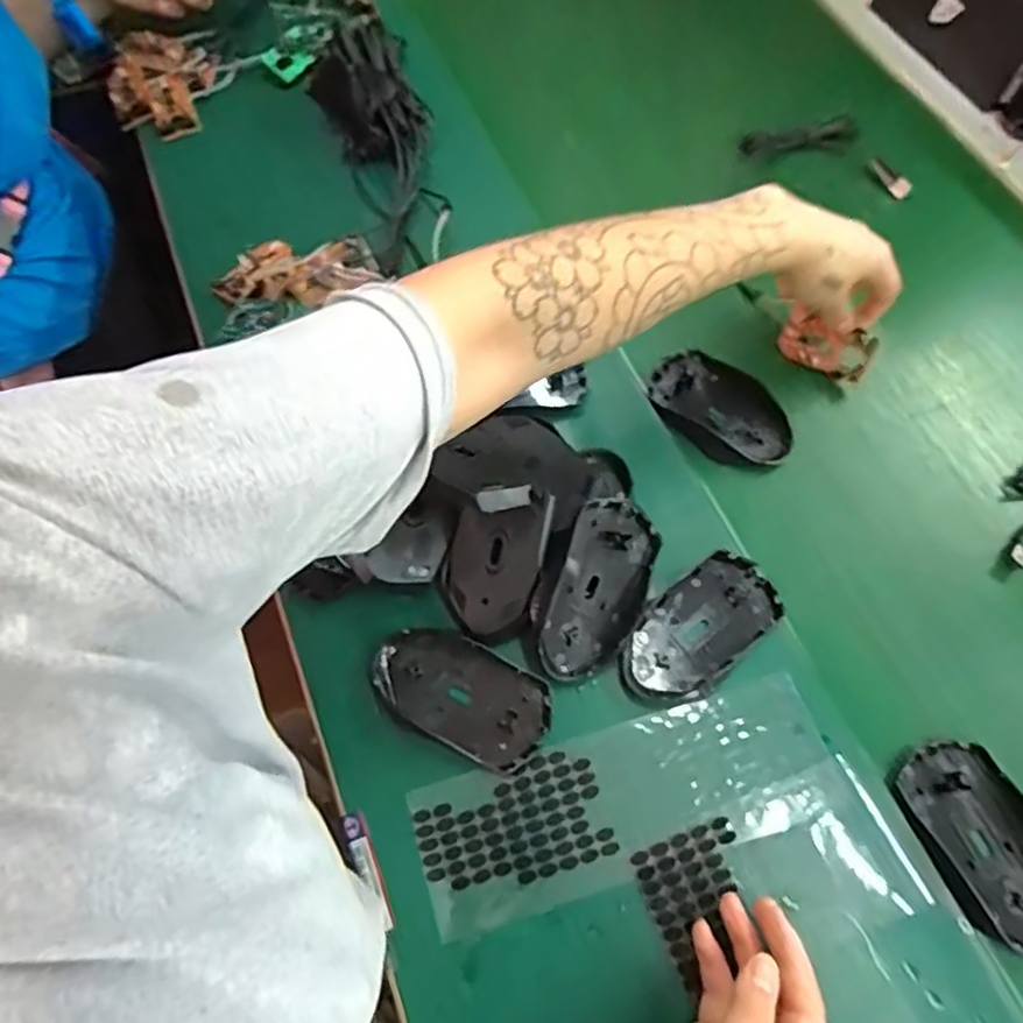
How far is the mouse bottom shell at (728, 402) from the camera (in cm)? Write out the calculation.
Endpoints: (659, 362), (785, 459)
True size ≈ 11.9 cm
Apparent size = √((785 − 659)² + (459 − 362)²) = 159 px
Focal length ≈ 720 px
Depth = focal length × true size ÷ apparent size = 720 × 11.9 ÷ 159 = 53.9 cm
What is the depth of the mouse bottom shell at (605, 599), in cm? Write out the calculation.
Endpoints: (631, 500), (558, 682)
True size ≈ 12.4 cm
Apparent size = √((631 − 558)² + (682 − 500)²) = 196 px
Depth = focal length × true size ÷ apparent size = 720 × 12.4 ÷ 196 = 45.6 cm
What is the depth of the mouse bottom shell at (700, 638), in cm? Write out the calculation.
Endpoints: (757, 568), (633, 697)
True size ≈ 11.4 cm
Apparent size = √((757 − 633)² + (697 − 568)²) = 179 px
Depth = focal length × true size ÷ apparent size = 720 × 11.4 ÷ 179 = 45.9 cm
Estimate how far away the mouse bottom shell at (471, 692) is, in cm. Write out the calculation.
Endpoints: (376, 650), (543, 738)
True size ≈ 11.7 cm
Apparent size = √((543 − 376)² + (738 − 650)²) = 189 px
Depth = focal length × true size ÷ apparent size = 720 × 11.7 ÷ 189 = 44.6 cm
